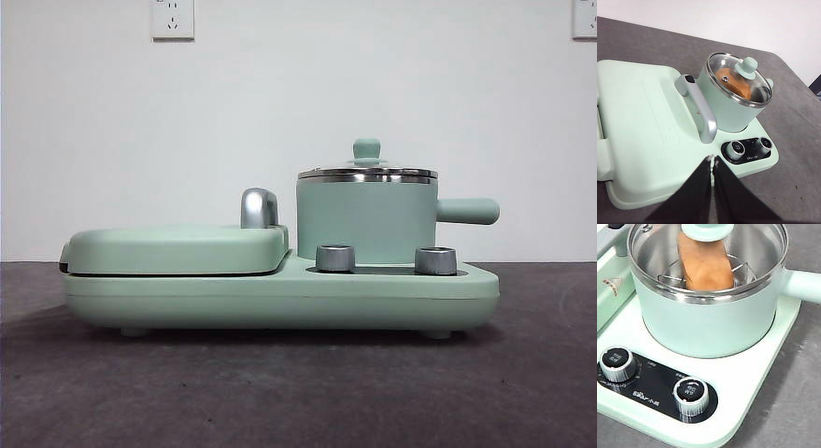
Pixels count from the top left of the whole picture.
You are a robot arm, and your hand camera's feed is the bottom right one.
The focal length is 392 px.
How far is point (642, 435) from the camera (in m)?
0.424
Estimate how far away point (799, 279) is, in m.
0.390
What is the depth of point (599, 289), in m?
0.423
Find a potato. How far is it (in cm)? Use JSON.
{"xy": [704, 263], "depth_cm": 38.1}
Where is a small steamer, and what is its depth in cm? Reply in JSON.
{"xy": [716, 318], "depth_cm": 36.2}
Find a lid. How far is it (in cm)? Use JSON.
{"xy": [708, 235], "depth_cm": 36.2}
